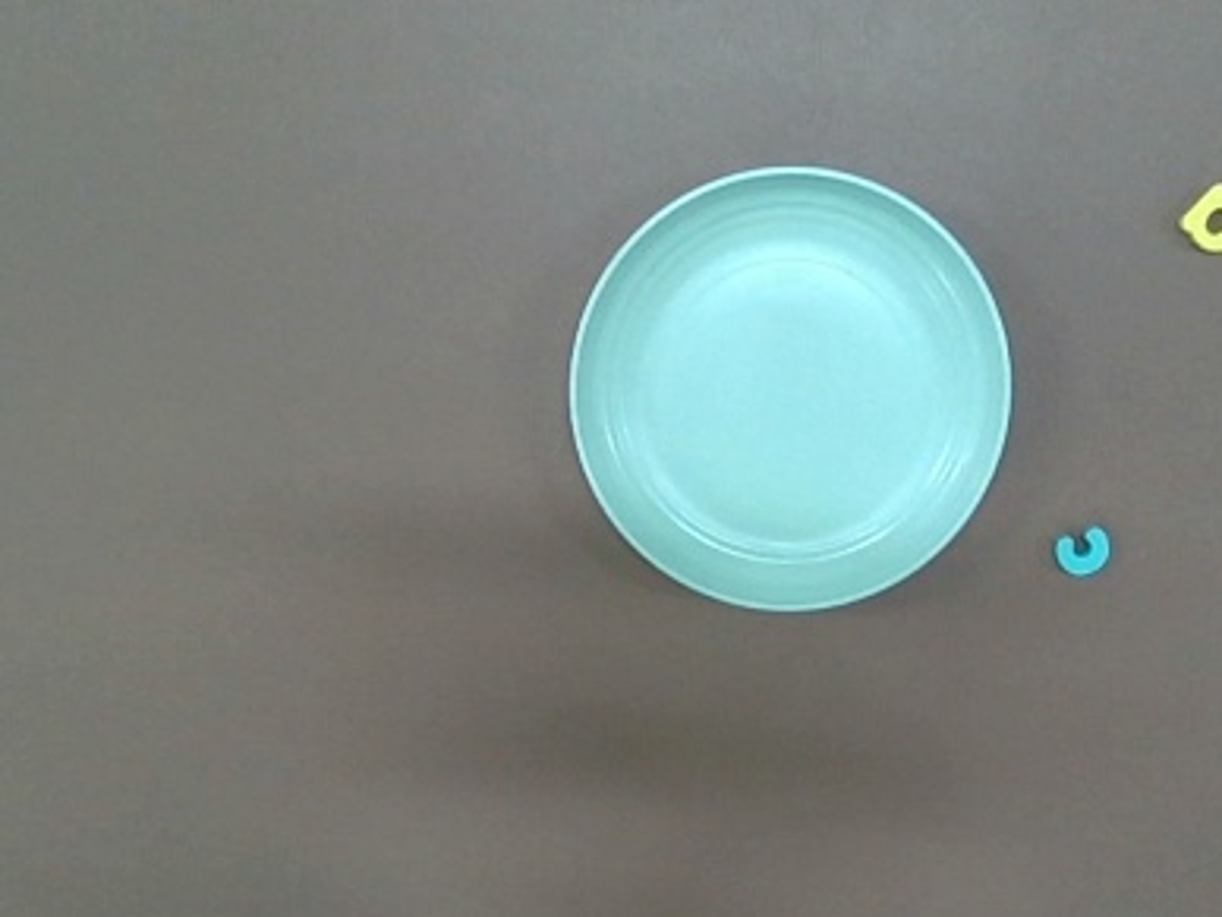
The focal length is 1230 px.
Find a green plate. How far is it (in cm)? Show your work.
Location: (788, 389)
Edge pixels: (568, 389), (1012, 389)
Span in pixels = 1012 - 568 = 444 px
Actual span ≈ 19.8 cm
Depth = focal length × actual span / span in pixels = 1230 × 19.8 / 444 = 54.9 cm
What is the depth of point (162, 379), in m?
0.578
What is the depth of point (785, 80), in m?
0.529
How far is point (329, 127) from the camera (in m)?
0.541
